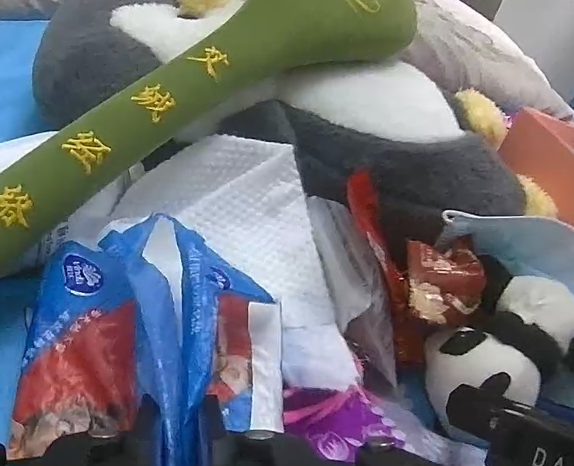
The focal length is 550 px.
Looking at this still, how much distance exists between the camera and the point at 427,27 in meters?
0.624

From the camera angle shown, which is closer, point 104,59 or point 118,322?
point 118,322

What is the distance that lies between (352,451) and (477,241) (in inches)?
5.11

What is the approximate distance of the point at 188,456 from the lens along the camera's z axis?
119 millimetres

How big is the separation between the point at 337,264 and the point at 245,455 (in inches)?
6.00

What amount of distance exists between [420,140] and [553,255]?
0.096m

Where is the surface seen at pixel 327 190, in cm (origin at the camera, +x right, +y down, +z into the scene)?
(2.1, -2.2, 28.6)

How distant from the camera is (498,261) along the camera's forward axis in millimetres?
286

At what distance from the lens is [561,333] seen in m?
0.260

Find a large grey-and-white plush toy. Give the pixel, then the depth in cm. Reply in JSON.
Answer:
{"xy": [364, 113], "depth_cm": 29.2}

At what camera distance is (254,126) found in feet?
0.903

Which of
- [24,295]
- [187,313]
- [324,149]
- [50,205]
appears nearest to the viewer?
[187,313]

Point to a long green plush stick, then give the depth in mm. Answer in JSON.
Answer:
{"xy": [48, 185], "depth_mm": 188}

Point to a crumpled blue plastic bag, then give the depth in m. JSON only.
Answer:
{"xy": [159, 334], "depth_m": 0.138}

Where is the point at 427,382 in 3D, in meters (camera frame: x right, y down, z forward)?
(0.072, 0.072, 0.264)

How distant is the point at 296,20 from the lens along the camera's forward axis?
27.7cm

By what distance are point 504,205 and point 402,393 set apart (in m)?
0.118

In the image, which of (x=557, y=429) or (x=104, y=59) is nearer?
(x=557, y=429)

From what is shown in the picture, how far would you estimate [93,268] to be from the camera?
161mm

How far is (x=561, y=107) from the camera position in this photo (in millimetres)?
875
